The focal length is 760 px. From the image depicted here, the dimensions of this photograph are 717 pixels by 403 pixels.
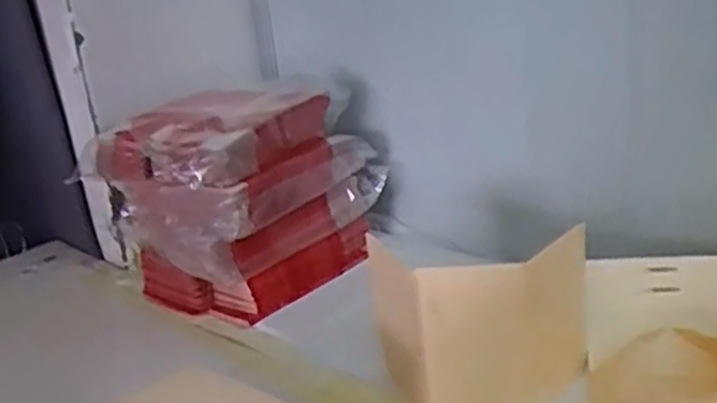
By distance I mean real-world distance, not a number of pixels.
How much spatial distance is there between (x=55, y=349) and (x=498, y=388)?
57.8 cm

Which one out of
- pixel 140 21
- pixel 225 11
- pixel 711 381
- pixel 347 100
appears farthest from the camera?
pixel 225 11

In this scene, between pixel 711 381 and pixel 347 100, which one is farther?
pixel 347 100

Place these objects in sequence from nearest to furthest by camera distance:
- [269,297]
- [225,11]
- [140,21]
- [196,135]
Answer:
1. [196,135]
2. [269,297]
3. [140,21]
4. [225,11]

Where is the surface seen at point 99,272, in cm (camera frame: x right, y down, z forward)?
(-30.6, 8.4, 89.3)

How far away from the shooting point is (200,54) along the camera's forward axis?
1093mm

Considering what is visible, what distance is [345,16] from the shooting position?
3.129 ft

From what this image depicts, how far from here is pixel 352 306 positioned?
2.533ft

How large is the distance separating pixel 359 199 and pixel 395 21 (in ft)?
0.92

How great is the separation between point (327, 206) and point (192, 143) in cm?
17.0

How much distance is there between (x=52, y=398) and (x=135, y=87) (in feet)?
1.34

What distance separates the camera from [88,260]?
0.93 m

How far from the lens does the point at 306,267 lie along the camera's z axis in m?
0.78

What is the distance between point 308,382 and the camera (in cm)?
73.5

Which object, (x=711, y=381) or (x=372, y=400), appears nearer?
(x=711, y=381)

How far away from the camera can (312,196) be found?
76.8 centimetres

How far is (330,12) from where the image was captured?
948mm

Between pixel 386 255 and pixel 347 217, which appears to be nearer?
pixel 386 255

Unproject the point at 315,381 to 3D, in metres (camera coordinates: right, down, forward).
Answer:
(-0.042, 0.175, 0.737)

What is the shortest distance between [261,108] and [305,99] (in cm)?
4.6

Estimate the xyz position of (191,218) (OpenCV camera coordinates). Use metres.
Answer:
(-0.153, 0.015, 0.692)

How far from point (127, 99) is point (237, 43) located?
0.23 metres

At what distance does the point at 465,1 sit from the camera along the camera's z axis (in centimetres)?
97.2
